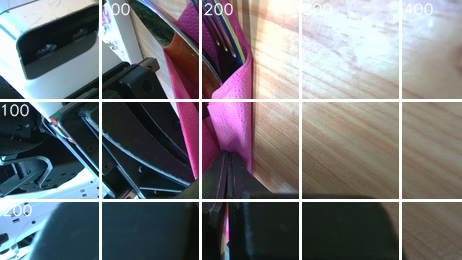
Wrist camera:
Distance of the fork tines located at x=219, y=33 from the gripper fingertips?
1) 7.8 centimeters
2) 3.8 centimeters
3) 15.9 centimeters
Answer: 1)
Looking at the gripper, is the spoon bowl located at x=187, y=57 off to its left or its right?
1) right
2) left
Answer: 2)
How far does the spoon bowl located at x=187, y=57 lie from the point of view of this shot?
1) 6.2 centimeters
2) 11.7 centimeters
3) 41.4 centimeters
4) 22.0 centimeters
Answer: 2)
